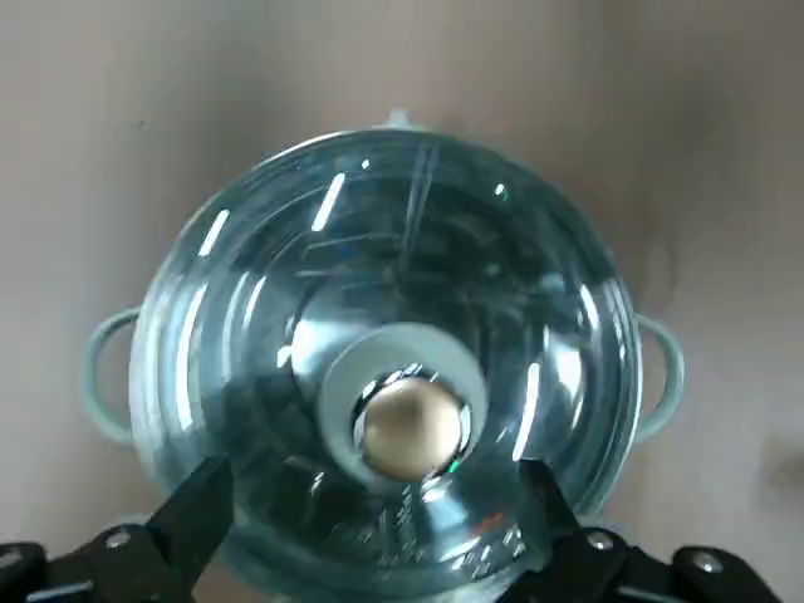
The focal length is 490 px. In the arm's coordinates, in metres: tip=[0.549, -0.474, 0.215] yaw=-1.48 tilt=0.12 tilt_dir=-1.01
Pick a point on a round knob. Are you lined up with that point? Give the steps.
Round knob: at (408, 425)
Where the gripper would land: (376, 441)
Error right in the image ≈ 0.012 m
Error up in the image ≈ 0.006 m
Image right, in the arm's axes = (cos(yaw), sin(yaw)) = (cos(-1.48), sin(-1.48)) = (0.091, -0.996)
Image up, in the arm's axes = (-sin(yaw), cos(yaw)) = (0.996, 0.091)
Move = error right × image right + error up × image up = 0.012 × (0.091, -0.996) + 0.006 × (0.996, 0.091) = (0.007, -0.011) m
Target = tip + move = (0.549, -0.474) + (0.007, -0.011) = (0.556, -0.485) m
Length of the move = √(0.007² + (-0.011)²) = 0.013 m
Lined up (within 0.02 m)? 0.013 < 0.02, so yes
